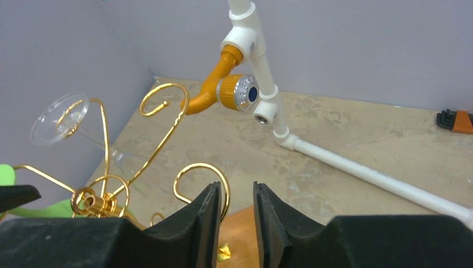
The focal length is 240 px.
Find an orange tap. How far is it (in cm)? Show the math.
Position in the image: (204, 100)
Edge pixels: (195, 113), (236, 48)
Span in pixels = sqrt((236 - 195)**2 + (113 - 48)**2) = 77 px
Real span ~ 9.3 cm
Depth = focal length * real span / span in pixels = 240 * 9.3 / 77 = 29.0 cm
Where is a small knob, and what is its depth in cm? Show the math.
Position in the image: (237, 87)
Edge pixels: (217, 93), (258, 93)
Span in pixels = 258 - 217 = 41 px
Real span ~ 4.3 cm
Depth = focal length * real span / span in pixels = 240 * 4.3 / 41 = 25.2 cm
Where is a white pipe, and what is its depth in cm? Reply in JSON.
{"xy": [437, 204], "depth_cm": 38.7}
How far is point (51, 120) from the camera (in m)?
0.256
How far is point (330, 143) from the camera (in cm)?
51.8
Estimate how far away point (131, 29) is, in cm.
65.4
